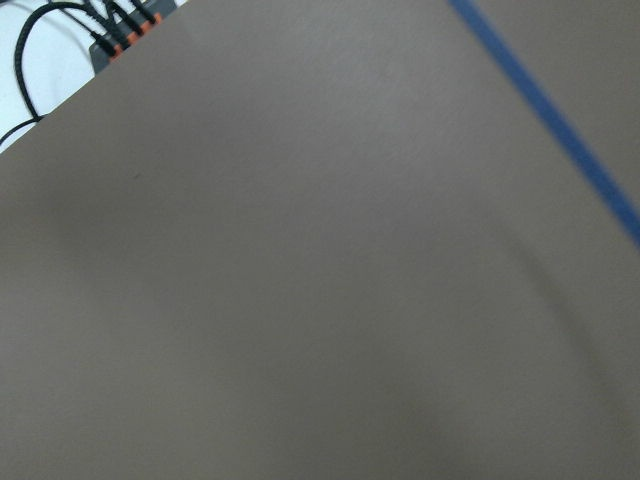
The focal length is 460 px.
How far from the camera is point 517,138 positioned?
0.815 feet

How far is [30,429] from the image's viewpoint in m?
0.292

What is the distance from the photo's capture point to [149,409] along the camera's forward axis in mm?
276

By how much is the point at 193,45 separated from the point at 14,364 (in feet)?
0.780

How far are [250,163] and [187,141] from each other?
0.149 feet

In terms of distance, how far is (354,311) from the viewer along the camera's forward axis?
257mm

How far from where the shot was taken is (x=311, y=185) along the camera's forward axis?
27.1 cm

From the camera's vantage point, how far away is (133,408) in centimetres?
27.9

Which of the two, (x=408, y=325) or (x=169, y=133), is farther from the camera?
(x=169, y=133)

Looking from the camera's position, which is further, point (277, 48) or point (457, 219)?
point (277, 48)

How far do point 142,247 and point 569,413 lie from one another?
25.6 cm

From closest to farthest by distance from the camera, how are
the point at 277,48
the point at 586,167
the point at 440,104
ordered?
the point at 586,167 < the point at 440,104 < the point at 277,48

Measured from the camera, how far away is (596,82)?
0.796 ft

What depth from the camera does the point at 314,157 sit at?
0.893 ft

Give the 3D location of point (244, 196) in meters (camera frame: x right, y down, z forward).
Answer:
(-0.046, -0.025, 0.279)

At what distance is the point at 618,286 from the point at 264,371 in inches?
7.52

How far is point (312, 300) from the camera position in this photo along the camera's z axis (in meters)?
0.263

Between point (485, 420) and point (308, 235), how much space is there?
135mm

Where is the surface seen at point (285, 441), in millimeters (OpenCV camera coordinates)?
(-20, 113, 257)

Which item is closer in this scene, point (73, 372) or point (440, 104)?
point (440, 104)

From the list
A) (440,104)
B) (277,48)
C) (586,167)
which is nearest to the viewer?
(586,167)

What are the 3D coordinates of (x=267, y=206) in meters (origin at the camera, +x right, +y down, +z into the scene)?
(-0.032, -0.019, 0.275)

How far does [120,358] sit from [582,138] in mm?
292
